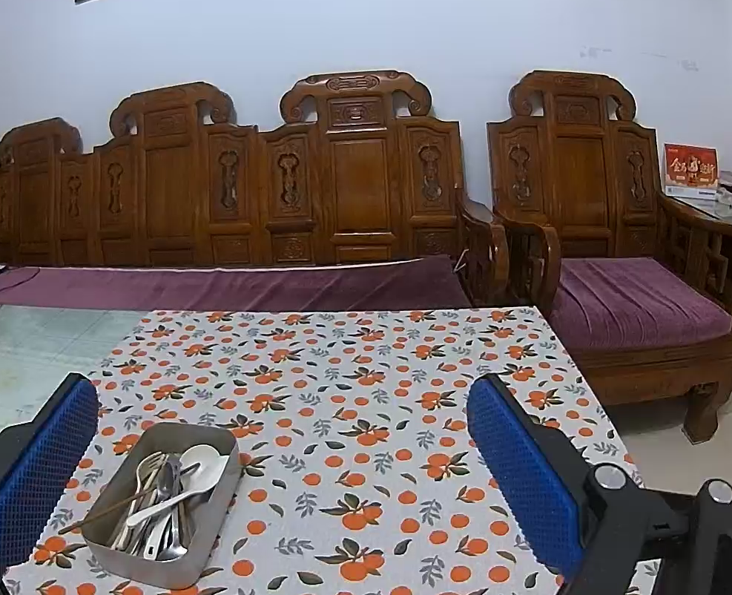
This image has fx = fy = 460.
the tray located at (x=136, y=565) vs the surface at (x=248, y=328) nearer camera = tray located at (x=136, y=565)
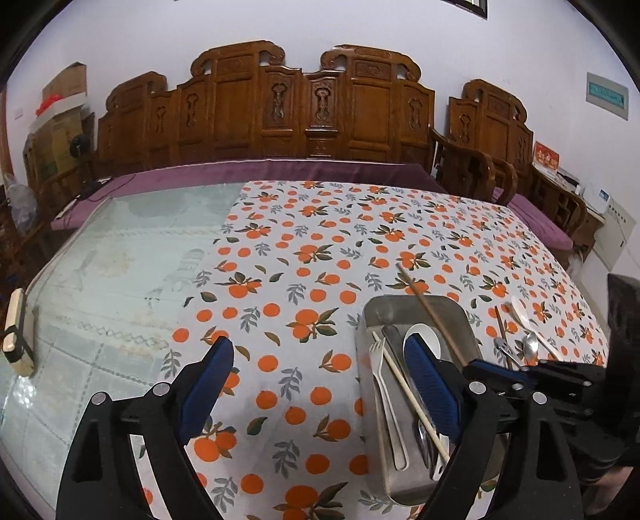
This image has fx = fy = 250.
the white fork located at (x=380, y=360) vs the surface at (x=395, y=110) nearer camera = white fork located at (x=380, y=360)
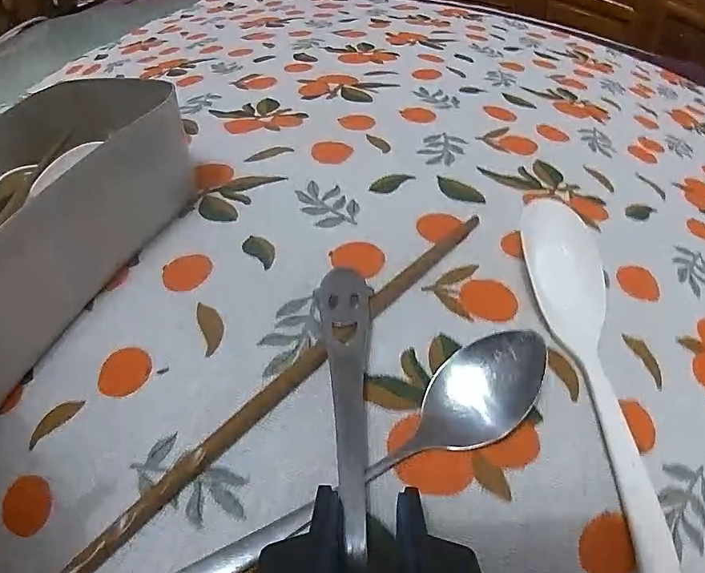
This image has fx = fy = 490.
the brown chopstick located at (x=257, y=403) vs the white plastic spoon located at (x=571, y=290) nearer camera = brown chopstick
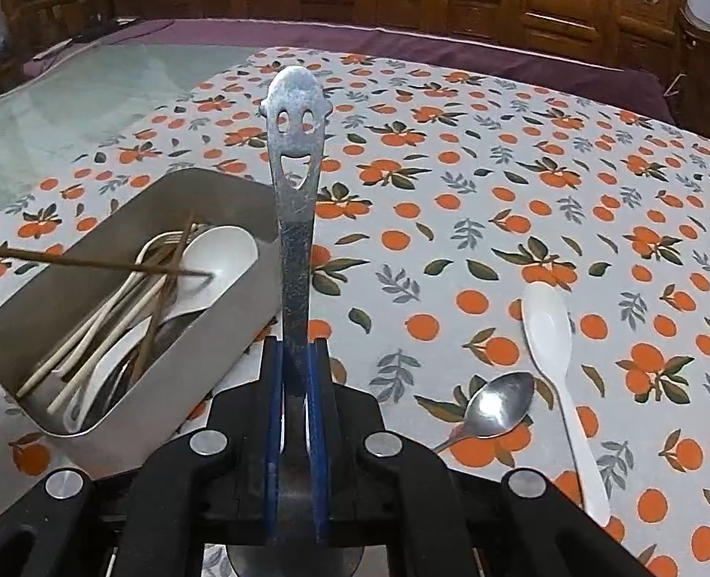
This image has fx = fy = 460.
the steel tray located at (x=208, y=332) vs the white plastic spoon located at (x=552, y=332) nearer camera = steel tray
